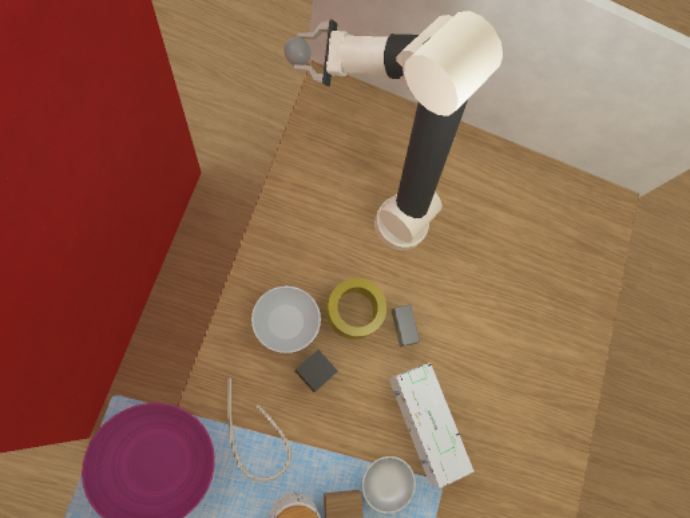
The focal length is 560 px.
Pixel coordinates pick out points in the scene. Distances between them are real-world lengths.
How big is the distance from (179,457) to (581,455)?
77.0 cm

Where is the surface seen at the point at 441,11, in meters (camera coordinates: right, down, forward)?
(0.166, -0.415, 0.955)

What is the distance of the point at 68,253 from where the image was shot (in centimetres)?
125.1

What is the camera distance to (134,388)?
6.150 ft

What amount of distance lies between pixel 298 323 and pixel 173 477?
0.339 m

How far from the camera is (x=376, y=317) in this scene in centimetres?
103.4

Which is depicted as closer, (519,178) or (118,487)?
(118,487)

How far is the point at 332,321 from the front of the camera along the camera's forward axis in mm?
1026

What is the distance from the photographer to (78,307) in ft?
4.570

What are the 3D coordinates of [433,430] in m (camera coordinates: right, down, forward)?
(0.160, 0.308, 0.969)

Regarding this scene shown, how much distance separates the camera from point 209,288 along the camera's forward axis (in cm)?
199.0

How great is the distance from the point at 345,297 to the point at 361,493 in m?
0.362

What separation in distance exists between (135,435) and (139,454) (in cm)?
3.2

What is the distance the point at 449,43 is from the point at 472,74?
4.2cm

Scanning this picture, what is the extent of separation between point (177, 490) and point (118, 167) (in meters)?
0.761

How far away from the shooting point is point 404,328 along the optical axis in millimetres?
1053

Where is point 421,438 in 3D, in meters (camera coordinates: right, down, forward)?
(0.138, 0.320, 0.963)

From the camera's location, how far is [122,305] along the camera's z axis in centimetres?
171.2

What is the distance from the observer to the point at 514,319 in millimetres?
1119
